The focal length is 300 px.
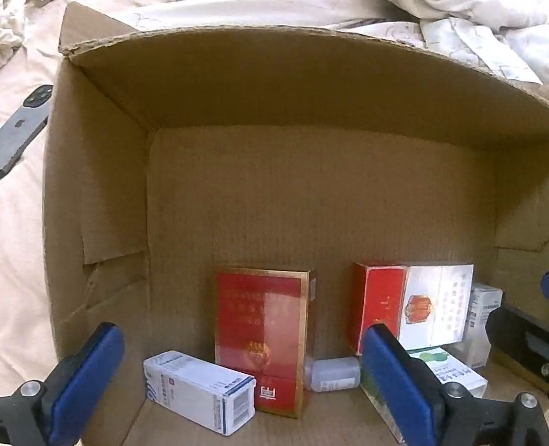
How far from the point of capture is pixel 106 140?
115 mm

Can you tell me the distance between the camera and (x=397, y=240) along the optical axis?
177 millimetres

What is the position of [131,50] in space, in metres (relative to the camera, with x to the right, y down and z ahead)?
(-0.047, -0.060, 0.083)

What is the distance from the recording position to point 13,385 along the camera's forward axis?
0.134 meters

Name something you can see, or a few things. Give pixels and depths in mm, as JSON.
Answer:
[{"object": "open cardboard box", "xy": [109, 199], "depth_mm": 120}, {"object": "small white bottle", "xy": [332, 373], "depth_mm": 162}, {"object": "white medicine box", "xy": [200, 391], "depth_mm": 130}, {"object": "upright red box", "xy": [261, 341], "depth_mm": 145}, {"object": "phone", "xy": [15, 133], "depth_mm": 243}]

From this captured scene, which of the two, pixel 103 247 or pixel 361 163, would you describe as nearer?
pixel 103 247

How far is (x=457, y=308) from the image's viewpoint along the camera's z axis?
160mm

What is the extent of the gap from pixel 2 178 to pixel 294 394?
0.332 meters

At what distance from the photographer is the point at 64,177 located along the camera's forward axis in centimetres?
8.6

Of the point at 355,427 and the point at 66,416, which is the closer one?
the point at 66,416

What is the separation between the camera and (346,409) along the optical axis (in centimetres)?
14.9

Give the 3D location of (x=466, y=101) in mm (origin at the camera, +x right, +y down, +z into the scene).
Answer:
(95, -59, 116)

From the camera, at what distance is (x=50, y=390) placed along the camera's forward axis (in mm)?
57

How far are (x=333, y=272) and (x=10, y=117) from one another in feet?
1.374

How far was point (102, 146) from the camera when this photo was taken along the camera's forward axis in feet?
0.368

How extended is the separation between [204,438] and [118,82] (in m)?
0.174

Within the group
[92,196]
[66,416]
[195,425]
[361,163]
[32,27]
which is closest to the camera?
[66,416]

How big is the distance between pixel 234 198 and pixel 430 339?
14.7 centimetres
